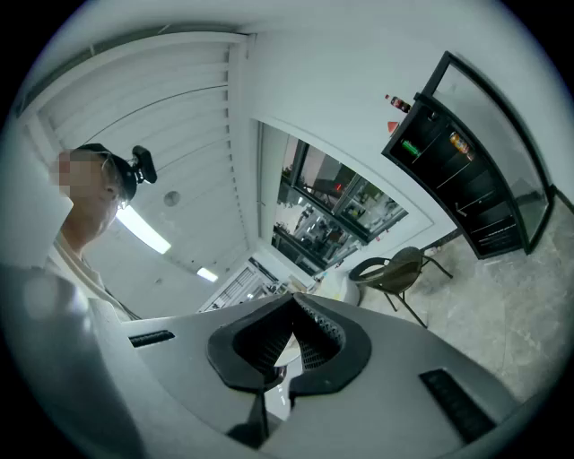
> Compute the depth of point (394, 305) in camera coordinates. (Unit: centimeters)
Looks like 104.9 centimeters.
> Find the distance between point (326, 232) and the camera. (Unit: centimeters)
It's about 250.3 centimeters away.
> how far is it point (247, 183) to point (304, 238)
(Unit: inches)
It comes to 66.3 inches.
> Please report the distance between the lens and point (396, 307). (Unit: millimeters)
The camera is 998 millimeters from point (396, 307).
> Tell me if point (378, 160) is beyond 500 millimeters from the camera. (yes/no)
yes
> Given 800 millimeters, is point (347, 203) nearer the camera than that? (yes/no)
no
